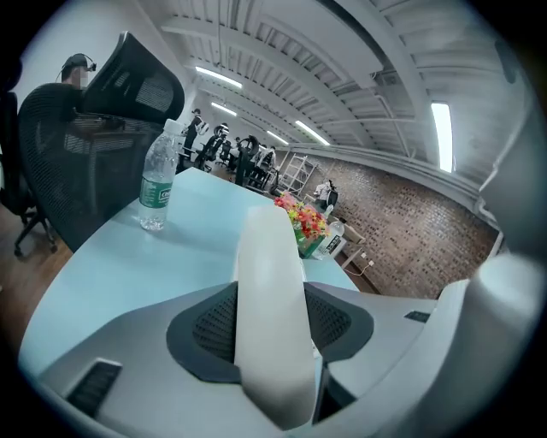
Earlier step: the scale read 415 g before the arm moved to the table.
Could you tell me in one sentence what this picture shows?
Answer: A wide-angle view past a gripper shows a pale blue tabletop in an office-like room, with people and chairs in the background.
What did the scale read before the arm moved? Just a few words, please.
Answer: It read 415 g
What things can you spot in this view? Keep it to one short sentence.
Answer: A table, a plastic bottle, a mesh office chair, some colorful flowers, a brick wall and ceiling lights.
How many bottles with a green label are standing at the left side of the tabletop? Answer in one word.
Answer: One
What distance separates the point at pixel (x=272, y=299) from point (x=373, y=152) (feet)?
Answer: 12.6ft
